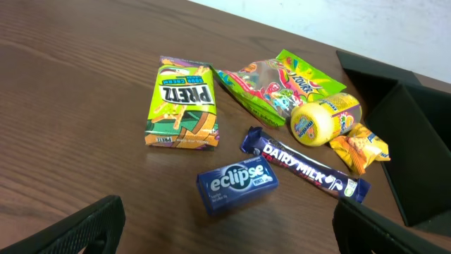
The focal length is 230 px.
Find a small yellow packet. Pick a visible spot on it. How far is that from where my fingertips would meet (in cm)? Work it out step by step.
Where the fingertips would meet: at (224, 208), depth ≈ 9.5 cm
Small yellow packet: at (361, 148), depth ≈ 27.5 cm
Ahead = object depth - fingertip depth = 27.5 - 9.5 = 18.0 cm
Right of the fingertips ≈ 16.3 cm
Down from the fingertips ≈ -0.8 cm
Straight-line distance = sqrt(ahead^2 + right^2 + down^2) = sqrt(18.0^2 + 16.3^2 + (-0.8)^2) = 24.3 cm
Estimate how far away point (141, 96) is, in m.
0.307
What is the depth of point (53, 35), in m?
0.355
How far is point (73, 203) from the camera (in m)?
0.201
